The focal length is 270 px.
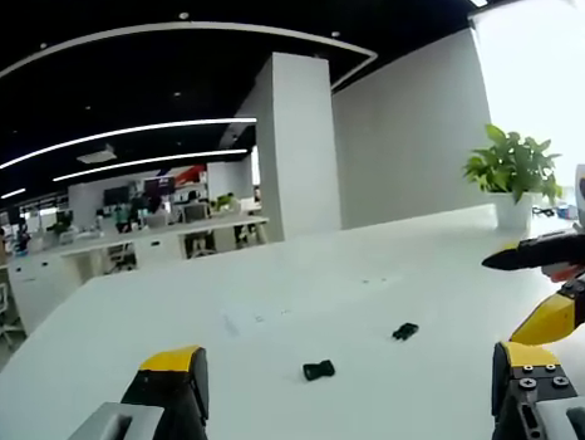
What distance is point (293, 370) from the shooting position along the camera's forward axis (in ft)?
0.782

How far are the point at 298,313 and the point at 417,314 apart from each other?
16.8 cm

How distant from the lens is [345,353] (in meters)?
0.253

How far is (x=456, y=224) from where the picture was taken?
0.884 m

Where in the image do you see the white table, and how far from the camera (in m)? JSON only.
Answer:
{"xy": [344, 438], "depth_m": 0.141}

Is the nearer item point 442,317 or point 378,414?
point 378,414

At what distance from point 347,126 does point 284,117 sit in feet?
4.438

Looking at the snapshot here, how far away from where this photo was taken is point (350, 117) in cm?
345.6

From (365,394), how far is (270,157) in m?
2.624

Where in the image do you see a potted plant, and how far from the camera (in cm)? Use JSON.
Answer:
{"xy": [509, 176], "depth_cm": 59.9}

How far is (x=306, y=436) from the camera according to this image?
14.8 centimetres

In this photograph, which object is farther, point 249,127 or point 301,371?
point 249,127

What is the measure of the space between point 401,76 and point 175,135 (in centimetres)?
423.0

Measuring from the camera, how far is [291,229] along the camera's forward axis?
8.737 ft

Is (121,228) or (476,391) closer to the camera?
(476,391)

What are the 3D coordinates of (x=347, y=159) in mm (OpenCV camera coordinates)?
(756, -867, 3657)

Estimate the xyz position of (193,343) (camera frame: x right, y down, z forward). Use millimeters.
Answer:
(-136, 157, 307)

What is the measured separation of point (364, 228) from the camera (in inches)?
42.40

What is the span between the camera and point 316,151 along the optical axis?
270.5 cm
